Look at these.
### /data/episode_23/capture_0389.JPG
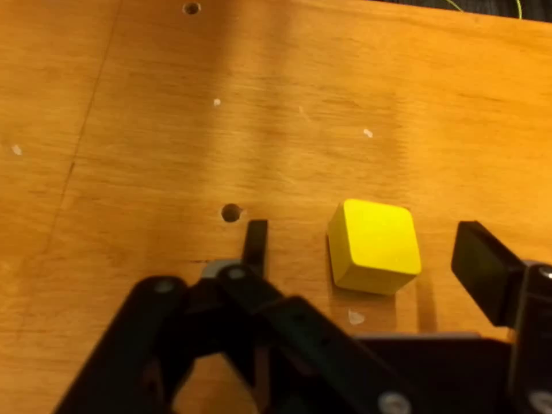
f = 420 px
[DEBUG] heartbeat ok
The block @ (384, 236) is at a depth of 19.4 cm.
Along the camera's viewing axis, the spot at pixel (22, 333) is 19.3 cm out.
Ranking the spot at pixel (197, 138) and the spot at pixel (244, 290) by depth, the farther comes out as the spot at pixel (197, 138).
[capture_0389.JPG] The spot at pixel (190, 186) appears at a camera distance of 22.5 cm.
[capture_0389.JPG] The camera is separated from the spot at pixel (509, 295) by 12.7 cm.
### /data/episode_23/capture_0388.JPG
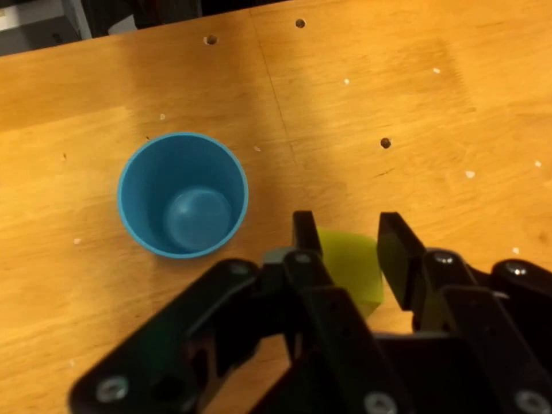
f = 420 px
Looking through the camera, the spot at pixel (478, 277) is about 12.7 cm away.
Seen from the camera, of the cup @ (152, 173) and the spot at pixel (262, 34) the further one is the spot at pixel (262, 34).
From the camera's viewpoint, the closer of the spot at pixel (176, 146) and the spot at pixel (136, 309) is the spot at pixel (176, 146).
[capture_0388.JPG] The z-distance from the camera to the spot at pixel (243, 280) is 11.3 cm.
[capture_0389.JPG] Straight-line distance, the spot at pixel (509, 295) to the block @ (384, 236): 7.2 cm.
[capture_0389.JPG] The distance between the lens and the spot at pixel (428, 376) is 8.5 cm.
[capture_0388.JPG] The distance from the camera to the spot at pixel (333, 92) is 38.3 cm.
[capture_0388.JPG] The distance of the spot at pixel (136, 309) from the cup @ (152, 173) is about 10.9 cm.
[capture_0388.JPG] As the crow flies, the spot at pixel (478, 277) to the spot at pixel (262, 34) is 33.1 cm.
